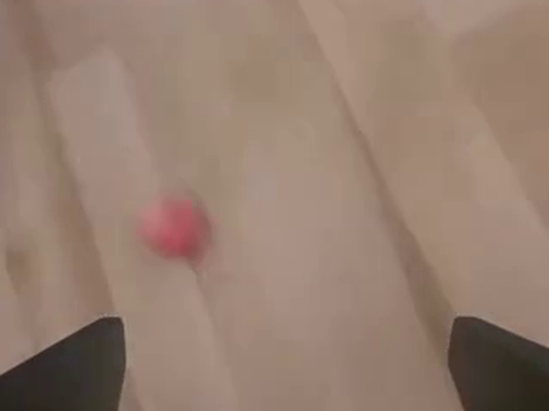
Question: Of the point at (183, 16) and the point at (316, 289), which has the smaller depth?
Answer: the point at (316, 289)

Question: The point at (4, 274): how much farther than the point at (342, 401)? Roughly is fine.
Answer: 5 cm

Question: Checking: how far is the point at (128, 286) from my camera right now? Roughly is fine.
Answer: 26 cm

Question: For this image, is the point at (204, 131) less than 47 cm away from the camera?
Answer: yes

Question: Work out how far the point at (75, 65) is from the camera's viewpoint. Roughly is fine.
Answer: 29 cm

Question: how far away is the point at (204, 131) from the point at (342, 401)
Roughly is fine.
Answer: 13 cm

